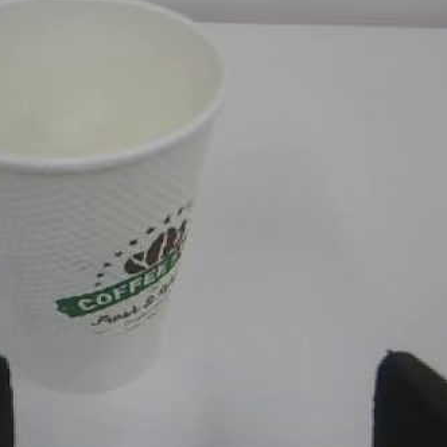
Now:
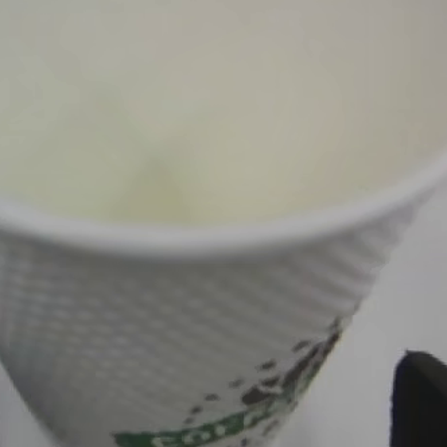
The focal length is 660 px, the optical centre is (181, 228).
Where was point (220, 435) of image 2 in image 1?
[117, 298]
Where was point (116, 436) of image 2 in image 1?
[58, 303]
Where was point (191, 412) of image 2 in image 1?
[98, 277]
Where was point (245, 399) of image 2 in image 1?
[126, 267]
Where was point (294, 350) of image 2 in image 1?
[147, 233]
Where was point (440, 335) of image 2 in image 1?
[278, 266]
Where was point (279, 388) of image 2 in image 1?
[145, 263]
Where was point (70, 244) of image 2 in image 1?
[28, 166]
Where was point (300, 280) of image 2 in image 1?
[136, 183]
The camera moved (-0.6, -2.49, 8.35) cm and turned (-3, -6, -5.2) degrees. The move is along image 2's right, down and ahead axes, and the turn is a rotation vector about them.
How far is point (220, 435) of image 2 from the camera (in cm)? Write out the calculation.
In image 1: (117, 298)
Lens distortion: small
With the camera's turn undone = (117, 298) rotated by (3, 6, 5.2) degrees = (182, 260)
Disparity in y = 260 − 435 = -175 px
Pixels from centre = 260 − 228 = 32 px
Depth = (focal length × move down − pixels from centre × move ahead) / disparity = (660 × (-2.49) − 32 × 8.35) / (-175) = (-1643.4 − 267.2) / (-175) = -1910.6 / (-175) = 10.9 cm
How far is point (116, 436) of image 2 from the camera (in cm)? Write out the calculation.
In image 1: (58, 303)
Lens distortion: small
With the camera's turn undone = (58, 303) rotated by (3, 6, 5.2) degrees = (124, 259)
Disparity in y = 259 − 436 = -177 px
Pixels from centre = 259 − 228 = 31 px
Depth = (focal length × move down − pixels from centre × move ahead) / disparity = (660 × (-2.49) − 31 × 8.35) / (-177) = (-1643.4 − 258.85) / (-177) = -1902.25 / (-177) = 10.7 cm
